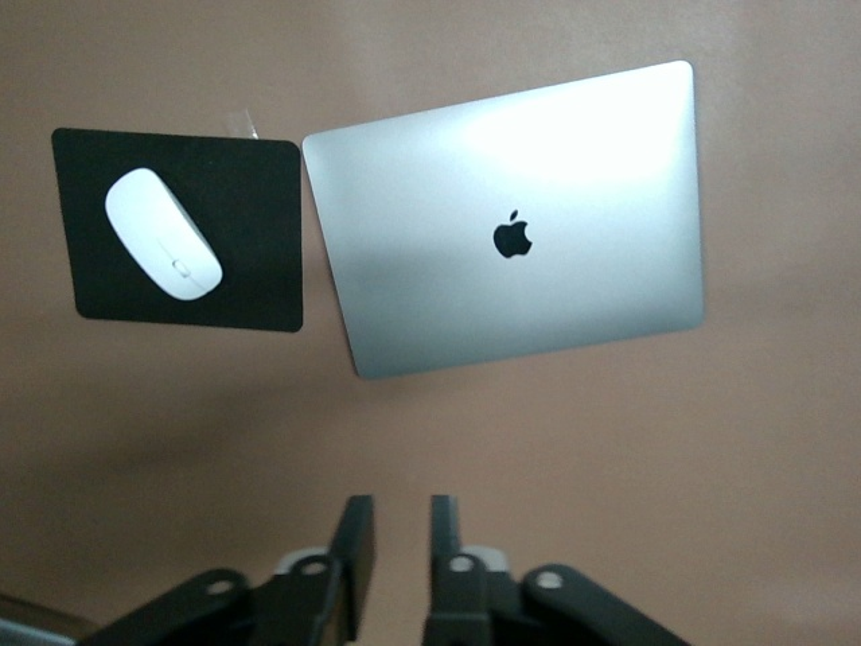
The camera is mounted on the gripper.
Q: How long do you think the laptop is? I need it in millimetres. Leave out the unit.
A: 305
Q: Grasp planning: width of the laptop? I need it in millimetres. Leave out the unit.
A: 212
